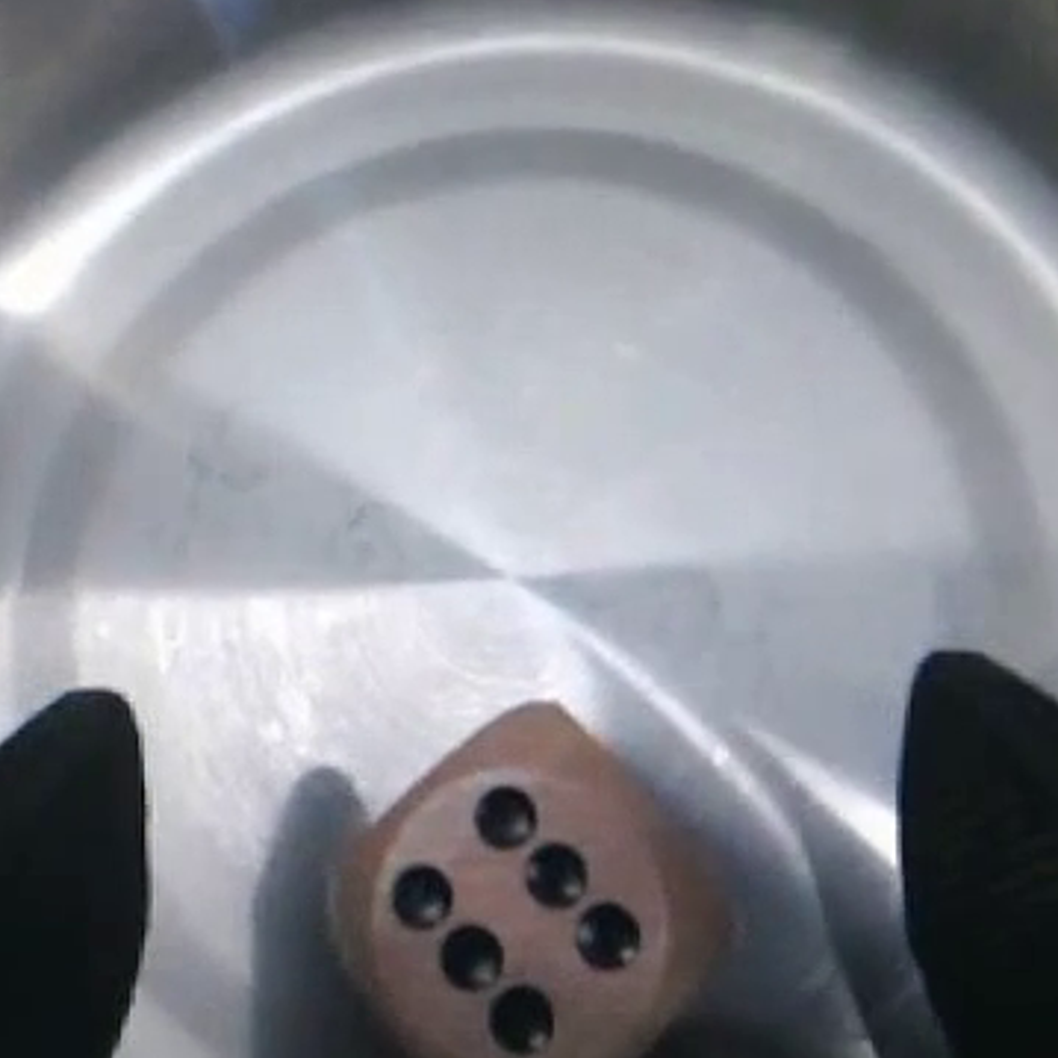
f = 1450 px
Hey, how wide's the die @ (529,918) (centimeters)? approx. 3.0 cm
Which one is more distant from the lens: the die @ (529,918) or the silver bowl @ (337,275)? the silver bowl
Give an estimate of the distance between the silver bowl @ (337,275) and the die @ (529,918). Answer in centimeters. approx. 8.6 cm
